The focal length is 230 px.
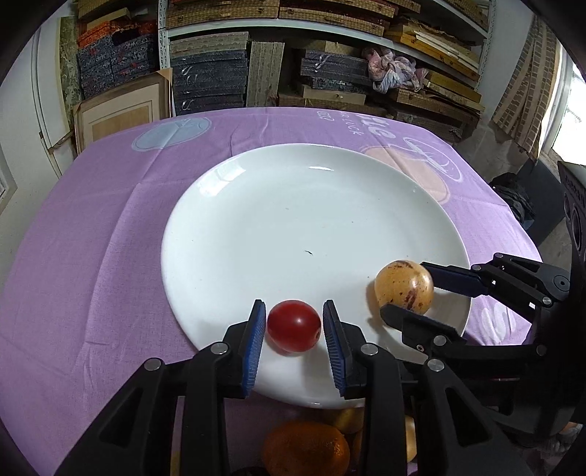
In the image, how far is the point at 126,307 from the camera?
14.2 cm

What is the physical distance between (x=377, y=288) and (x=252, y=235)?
0.110 metres

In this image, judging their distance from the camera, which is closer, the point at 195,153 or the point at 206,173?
the point at 206,173

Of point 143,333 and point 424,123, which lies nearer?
point 143,333

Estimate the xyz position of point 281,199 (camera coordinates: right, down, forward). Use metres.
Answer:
(-0.012, -0.050, 0.220)

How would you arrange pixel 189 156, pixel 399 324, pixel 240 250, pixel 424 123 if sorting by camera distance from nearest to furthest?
pixel 399 324 < pixel 240 250 < pixel 189 156 < pixel 424 123

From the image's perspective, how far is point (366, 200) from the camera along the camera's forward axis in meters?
0.233

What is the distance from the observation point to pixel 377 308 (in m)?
0.157

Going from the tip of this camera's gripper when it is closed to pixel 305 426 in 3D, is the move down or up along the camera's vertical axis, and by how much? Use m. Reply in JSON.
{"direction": "down", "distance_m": 0.054}

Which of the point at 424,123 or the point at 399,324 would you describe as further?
the point at 424,123

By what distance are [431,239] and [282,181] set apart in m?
0.165

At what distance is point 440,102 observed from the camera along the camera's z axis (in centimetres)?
88.4

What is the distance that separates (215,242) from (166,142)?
0.893 ft

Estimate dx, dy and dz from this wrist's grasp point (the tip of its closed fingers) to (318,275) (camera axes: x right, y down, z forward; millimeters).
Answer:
(19, -15, 41)

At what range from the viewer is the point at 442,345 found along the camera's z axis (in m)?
0.087

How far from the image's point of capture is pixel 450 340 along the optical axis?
3.49 inches

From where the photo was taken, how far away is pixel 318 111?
0.442 m

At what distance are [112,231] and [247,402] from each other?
0.215 meters

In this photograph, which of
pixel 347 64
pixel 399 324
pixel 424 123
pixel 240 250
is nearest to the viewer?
pixel 399 324

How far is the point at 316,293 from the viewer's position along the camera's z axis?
0.162 metres

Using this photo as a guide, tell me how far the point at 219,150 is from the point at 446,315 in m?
0.334

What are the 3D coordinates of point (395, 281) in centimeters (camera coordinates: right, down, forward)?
(6.6, 2.1, 13.6)

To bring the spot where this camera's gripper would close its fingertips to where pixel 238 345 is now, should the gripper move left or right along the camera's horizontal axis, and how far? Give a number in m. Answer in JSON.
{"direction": "left", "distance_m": 0.022}

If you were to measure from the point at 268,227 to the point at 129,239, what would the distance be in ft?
0.472

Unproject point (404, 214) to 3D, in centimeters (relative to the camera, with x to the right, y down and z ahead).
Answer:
(11.9, -3.8, 21.8)

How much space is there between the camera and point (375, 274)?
0.176 meters

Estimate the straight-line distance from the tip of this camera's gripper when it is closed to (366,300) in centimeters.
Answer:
6.3
